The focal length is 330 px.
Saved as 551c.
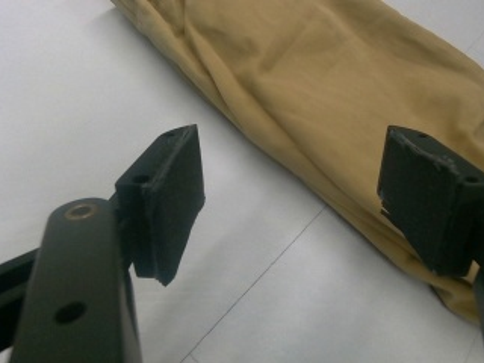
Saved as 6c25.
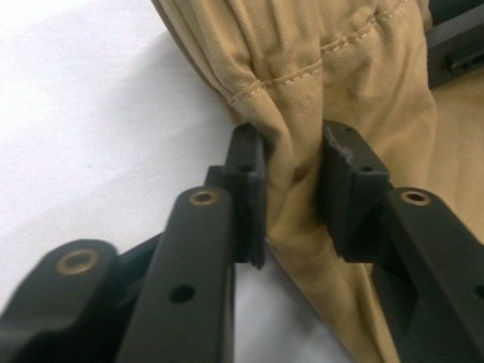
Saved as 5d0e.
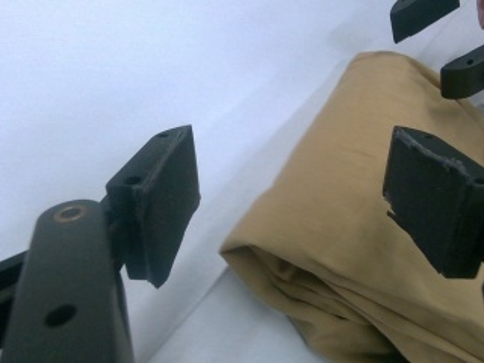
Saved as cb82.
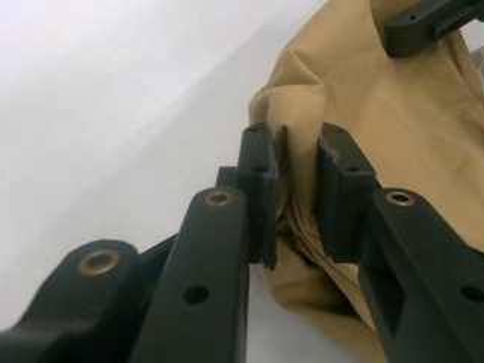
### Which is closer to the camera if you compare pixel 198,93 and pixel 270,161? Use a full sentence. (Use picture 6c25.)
For pixel 198,93 versus pixel 270,161, closer to the camera is pixel 270,161.

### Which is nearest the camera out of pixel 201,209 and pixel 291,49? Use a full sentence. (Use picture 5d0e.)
Of pixel 201,209 and pixel 291,49, the shallower in depth is pixel 201,209.

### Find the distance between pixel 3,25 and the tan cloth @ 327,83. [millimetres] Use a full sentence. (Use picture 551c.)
The 3D distance between pixel 3,25 and the tan cloth @ 327,83 comes to 187 mm.

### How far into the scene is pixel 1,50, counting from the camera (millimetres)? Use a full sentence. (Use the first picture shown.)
The range from the camera to pixel 1,50 is 187 mm.

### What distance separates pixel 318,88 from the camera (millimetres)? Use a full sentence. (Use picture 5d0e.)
Pixel 318,88 has a depth from the camera of 210 mm.

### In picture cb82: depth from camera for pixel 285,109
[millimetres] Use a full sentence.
Pixel 285,109 has a depth from the camera of 96 mm.

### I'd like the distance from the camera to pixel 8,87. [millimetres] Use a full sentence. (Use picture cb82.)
The camera sees pixel 8,87 at a depth of 165 mm.

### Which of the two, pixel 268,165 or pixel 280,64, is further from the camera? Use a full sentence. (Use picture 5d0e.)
Of the two, pixel 268,165 and pixel 280,64, the farther is pixel 280,64.

